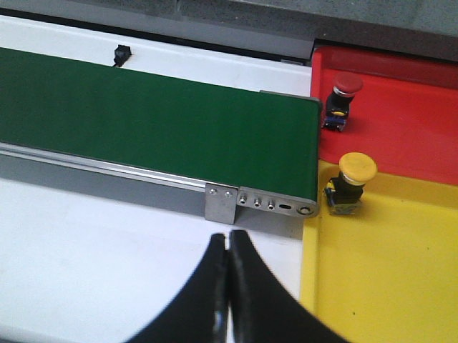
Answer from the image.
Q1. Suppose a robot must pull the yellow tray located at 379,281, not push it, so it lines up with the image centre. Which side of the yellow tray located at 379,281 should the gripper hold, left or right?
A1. left

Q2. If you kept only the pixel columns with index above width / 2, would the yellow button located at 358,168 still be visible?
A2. yes

